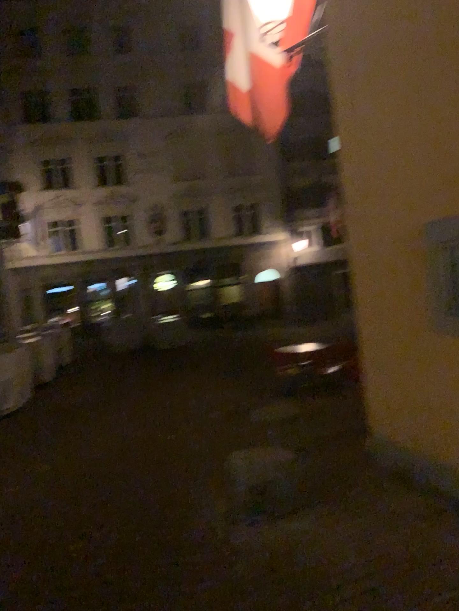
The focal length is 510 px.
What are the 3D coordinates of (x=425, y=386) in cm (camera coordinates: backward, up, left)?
(-343, -59, -133)

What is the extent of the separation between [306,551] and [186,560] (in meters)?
0.70

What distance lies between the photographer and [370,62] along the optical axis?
3510mm

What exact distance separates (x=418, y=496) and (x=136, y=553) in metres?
1.88

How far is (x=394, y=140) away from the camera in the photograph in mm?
3367

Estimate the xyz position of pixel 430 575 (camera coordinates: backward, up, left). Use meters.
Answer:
(-2.56, -1.39, -1.02)

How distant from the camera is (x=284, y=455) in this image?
370 centimetres

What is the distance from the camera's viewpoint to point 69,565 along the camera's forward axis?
307cm

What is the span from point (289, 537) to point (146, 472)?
1773 millimetres

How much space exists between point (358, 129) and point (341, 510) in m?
2.69

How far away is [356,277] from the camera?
13.2 feet

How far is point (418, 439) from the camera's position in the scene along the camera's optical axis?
11.7 feet

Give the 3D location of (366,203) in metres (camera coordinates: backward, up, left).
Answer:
(-3.78, 0.71, -1.02)

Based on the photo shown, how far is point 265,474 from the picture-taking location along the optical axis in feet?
11.9

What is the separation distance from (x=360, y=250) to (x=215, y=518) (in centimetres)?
224

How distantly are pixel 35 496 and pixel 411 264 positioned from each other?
3.45m

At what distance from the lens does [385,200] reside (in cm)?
355

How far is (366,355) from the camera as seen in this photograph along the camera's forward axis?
400cm
